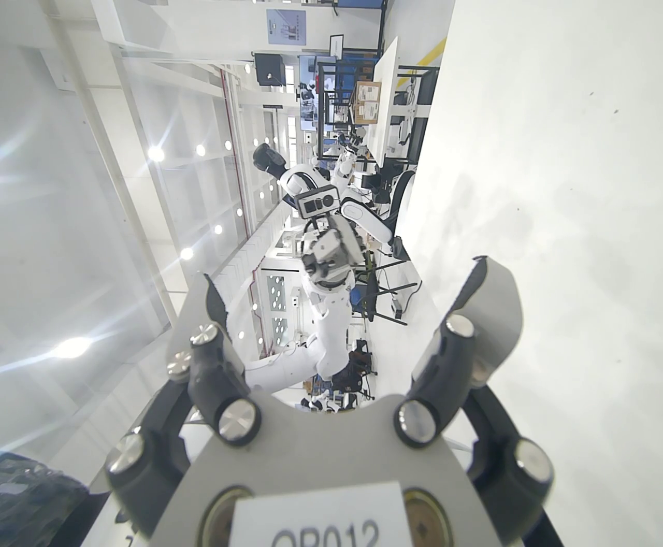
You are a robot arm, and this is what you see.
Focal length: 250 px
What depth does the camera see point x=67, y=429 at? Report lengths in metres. 2.70 m
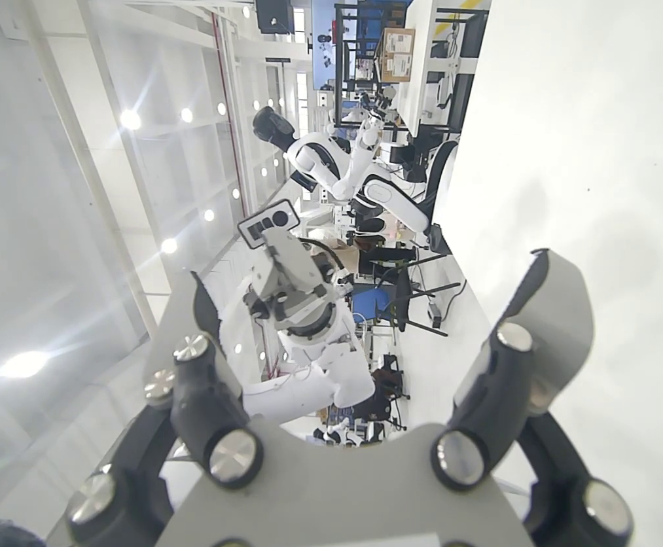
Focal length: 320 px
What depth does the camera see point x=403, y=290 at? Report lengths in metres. 2.61 m
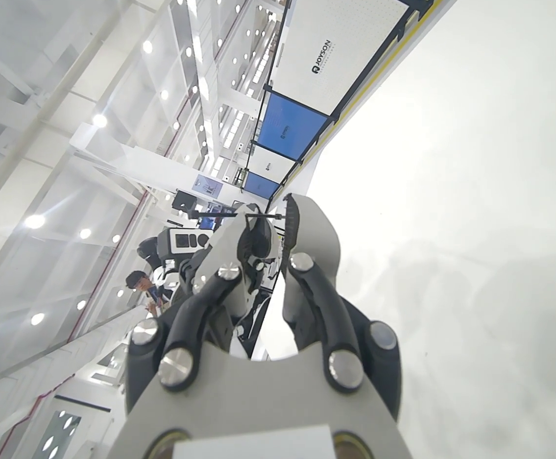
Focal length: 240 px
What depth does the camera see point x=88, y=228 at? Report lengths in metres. 5.68 m
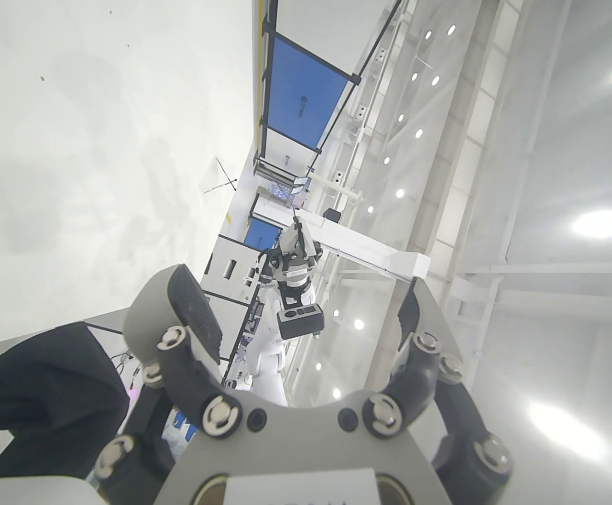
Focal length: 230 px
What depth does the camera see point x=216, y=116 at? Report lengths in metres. 0.42 m
